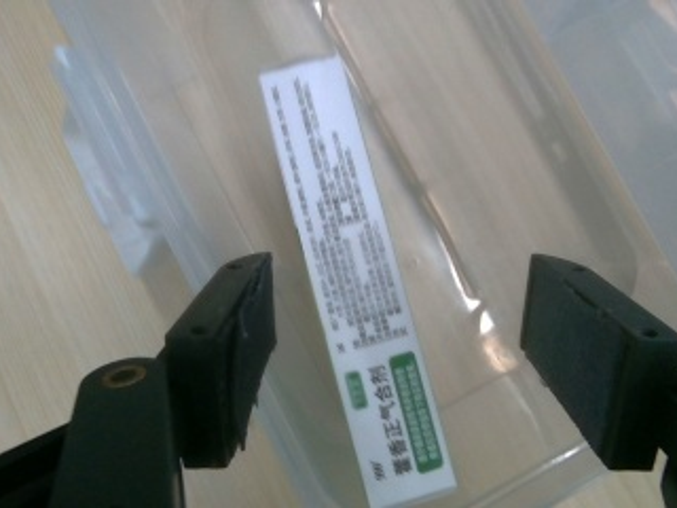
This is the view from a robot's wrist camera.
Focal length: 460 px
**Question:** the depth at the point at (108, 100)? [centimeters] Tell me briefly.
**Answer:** Looks like 14.0 cm.

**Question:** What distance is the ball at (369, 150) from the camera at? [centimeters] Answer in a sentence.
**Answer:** This photo doesn't show any ball.

